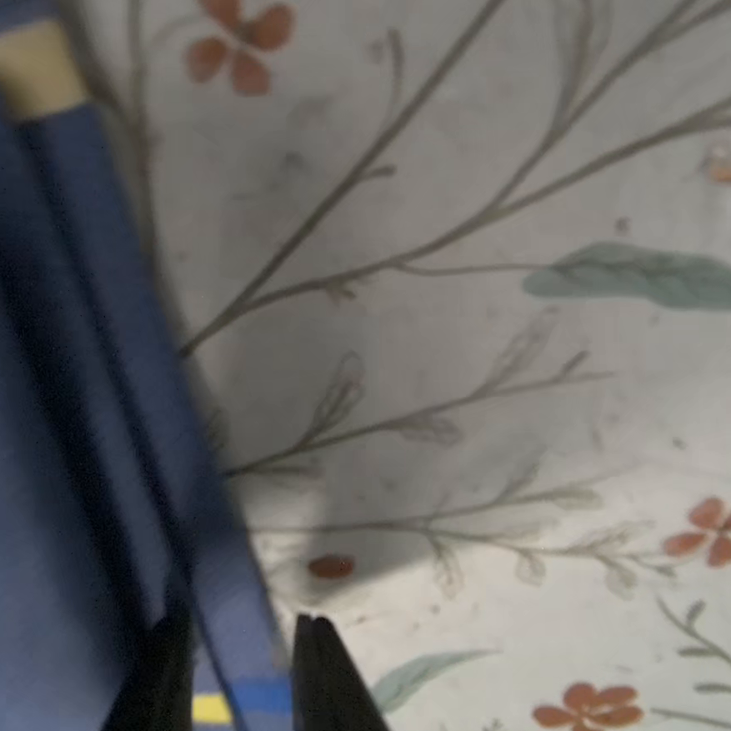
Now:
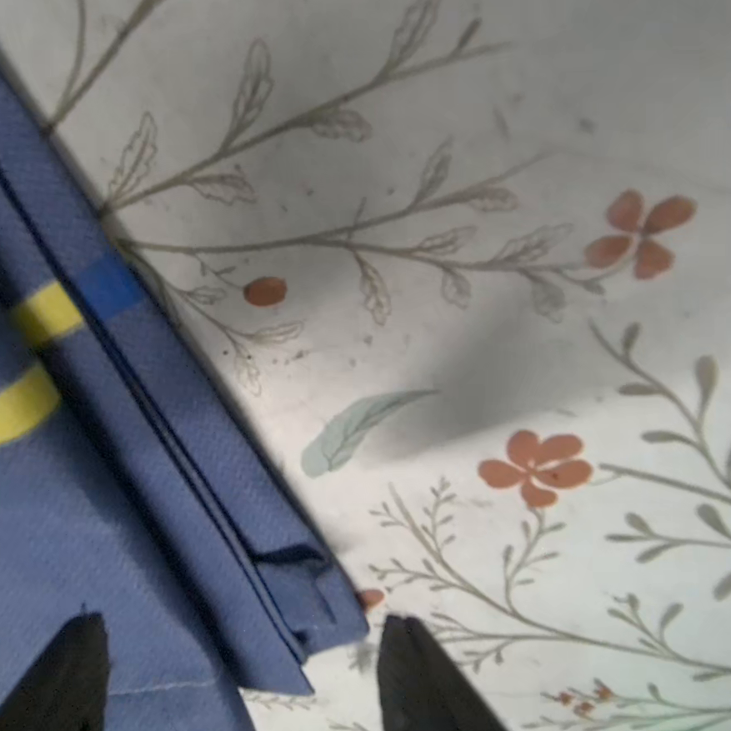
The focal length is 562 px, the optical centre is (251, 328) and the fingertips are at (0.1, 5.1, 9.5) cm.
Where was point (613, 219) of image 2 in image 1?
[693, 519]
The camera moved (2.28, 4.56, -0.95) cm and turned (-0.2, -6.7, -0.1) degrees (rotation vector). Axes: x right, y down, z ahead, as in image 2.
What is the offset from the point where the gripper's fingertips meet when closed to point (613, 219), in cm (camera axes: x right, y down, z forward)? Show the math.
Match in image 1: (693, 519)
Lens distortion: small
Corrected for the turn = (693, 519) rotated by (0.2, 6.7, 0.1) degrees = (810, 538)
Disparity in y = 538 - 219 = 319 px
Pixels from centre = 538 - 328 = 210 px
Depth = (focal length * move down - pixels from centre * move ahead) / disparity = (562 * 4.56 - 210 * (-0.95)) / 319 = (2562.72 - (-199.5)) / 319 = 2762.22 / 319 = 8.7 cm
Right of the camera = (x - centre x) * depth / focal length = (613 - 251) * 8.7 / 562 = 5.6 cm
Down from the camera = (y - centre y) * depth / focal length = (219 - 328) * 8.7 / 562 = -1.7 cm
From the fingertips = (right, down, depth) - fingertips = (5.6, -1.7, 8.7) - (0.1, 5.1, 9.5) = (5.5, -6.8, -0.8) cm
Between the fingers? no
